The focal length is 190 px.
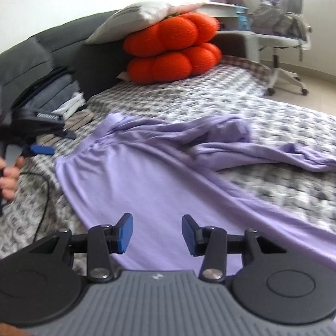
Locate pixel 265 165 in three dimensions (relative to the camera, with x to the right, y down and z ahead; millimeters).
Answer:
(132, -4, 237)

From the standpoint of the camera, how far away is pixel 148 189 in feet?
0.800

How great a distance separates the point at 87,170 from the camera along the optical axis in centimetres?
30.9

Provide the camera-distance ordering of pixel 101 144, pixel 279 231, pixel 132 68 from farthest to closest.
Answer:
pixel 132 68 > pixel 101 144 > pixel 279 231

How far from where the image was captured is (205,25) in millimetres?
516

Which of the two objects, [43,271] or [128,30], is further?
[128,30]

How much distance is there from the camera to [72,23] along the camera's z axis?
25.46 inches

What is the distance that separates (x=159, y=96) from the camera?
1.717 feet

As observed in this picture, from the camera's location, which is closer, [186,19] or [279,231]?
[279,231]

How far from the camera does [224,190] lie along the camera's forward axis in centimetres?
21.6

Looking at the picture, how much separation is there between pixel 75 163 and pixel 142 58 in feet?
1.602

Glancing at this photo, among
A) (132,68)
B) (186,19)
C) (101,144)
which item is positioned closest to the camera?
(101,144)

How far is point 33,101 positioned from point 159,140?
39.5 centimetres

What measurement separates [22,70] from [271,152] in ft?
2.738

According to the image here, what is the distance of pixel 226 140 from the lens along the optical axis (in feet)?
0.809

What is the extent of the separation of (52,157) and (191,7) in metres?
0.762

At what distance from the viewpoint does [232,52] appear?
670 mm

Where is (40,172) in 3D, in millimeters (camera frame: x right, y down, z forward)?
(-270, 8, 345)

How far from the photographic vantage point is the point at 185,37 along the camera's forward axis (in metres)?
0.516

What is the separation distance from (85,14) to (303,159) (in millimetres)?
1243

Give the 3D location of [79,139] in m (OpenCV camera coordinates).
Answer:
(-0.230, -0.077, 0.463)

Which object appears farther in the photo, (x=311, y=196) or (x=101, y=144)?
(x=101, y=144)

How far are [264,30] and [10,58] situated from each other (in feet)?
5.311
